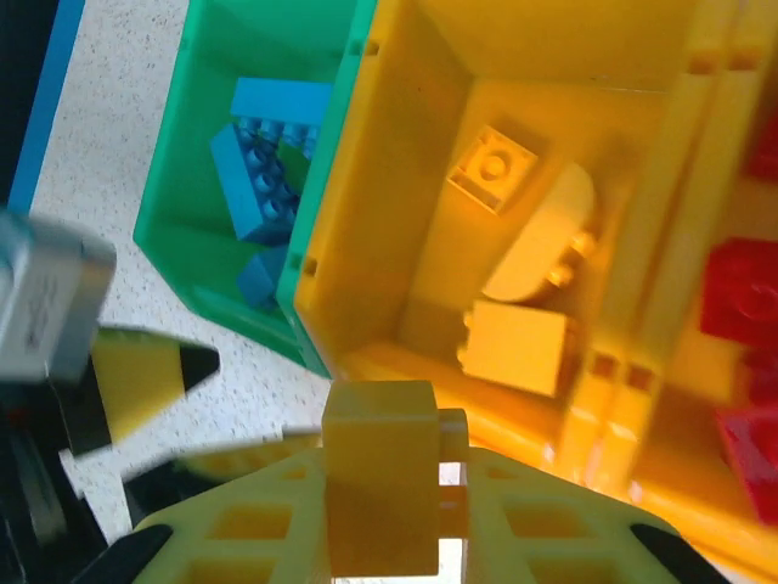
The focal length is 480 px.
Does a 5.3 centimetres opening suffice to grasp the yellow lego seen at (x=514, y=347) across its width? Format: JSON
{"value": true}
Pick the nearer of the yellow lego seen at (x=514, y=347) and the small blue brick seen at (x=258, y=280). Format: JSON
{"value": "yellow lego"}
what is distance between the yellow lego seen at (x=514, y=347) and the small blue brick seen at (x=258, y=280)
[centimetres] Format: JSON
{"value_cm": 12.6}
